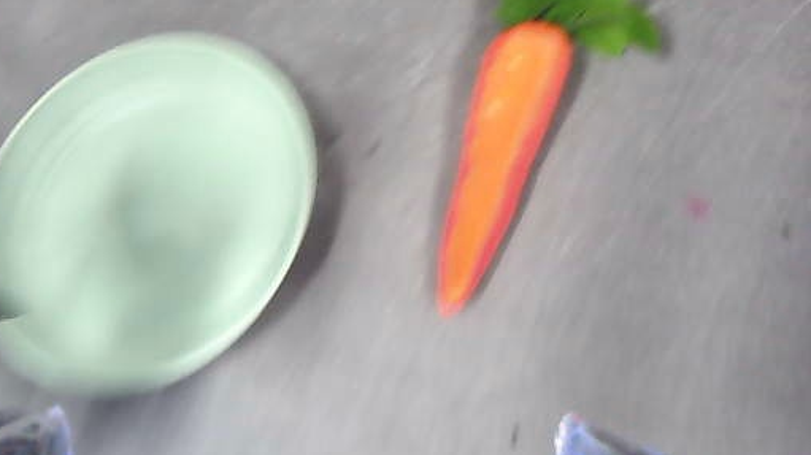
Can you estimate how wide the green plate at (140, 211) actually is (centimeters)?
22.7 centimeters
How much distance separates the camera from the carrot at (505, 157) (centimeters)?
33.9 centimeters
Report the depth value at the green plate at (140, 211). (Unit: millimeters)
412 millimeters
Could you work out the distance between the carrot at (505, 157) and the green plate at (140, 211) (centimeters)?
20.5 centimeters
